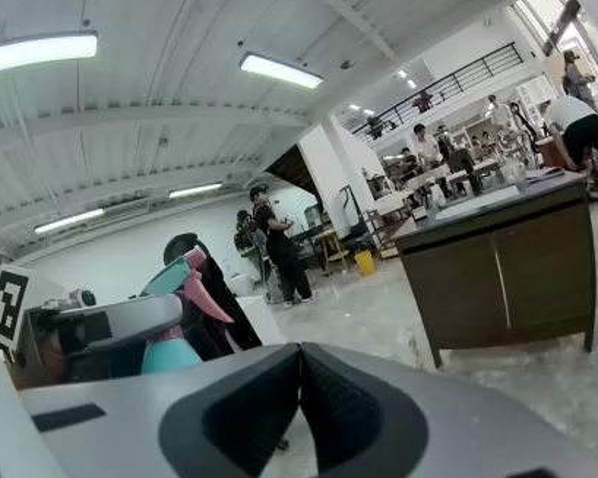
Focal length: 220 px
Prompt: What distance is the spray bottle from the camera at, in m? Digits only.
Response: 0.15

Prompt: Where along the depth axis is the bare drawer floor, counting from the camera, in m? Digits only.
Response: Not in this picture

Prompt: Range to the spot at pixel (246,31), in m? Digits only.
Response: 1.57

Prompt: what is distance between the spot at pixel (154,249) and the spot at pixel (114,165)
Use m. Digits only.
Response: 2.25

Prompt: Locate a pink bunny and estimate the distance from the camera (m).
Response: Can't see any pink bunny

